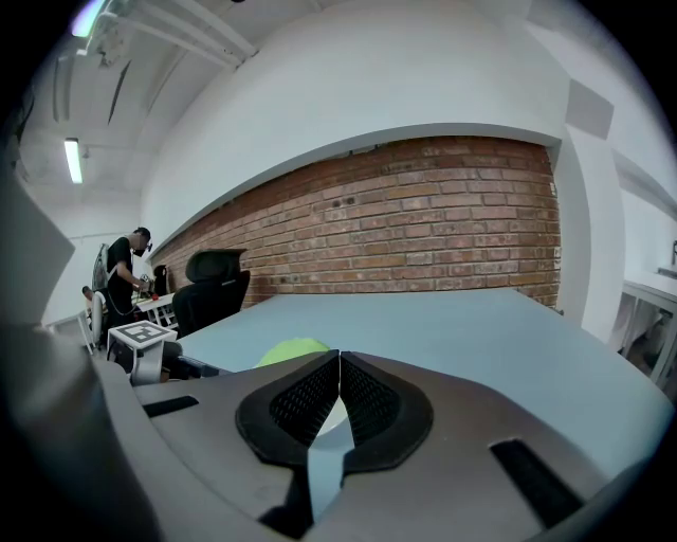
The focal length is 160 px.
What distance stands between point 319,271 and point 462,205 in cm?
71.2

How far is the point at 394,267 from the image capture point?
0.672 m

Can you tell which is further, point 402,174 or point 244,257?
point 244,257

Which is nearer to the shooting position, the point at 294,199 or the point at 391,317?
the point at 391,317

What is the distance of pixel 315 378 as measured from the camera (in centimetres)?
7.9

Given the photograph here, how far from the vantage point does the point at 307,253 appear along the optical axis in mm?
806

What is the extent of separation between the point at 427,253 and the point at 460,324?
341 millimetres

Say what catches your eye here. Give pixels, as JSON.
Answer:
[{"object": "vegetable", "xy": [287, 349]}, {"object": "person", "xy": [126, 264]}]

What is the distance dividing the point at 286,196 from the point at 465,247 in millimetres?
899

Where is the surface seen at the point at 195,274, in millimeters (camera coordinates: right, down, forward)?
(-603, 16, 524)

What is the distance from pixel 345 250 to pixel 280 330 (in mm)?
443

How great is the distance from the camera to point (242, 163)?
0.707 meters

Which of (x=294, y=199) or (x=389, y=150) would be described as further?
(x=294, y=199)

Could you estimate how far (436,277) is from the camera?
617mm

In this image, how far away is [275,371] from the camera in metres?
0.075

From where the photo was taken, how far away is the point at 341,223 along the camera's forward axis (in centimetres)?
72.2

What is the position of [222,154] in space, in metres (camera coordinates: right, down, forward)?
(-0.771, -0.760, 0.757)

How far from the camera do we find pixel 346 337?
1.301 feet
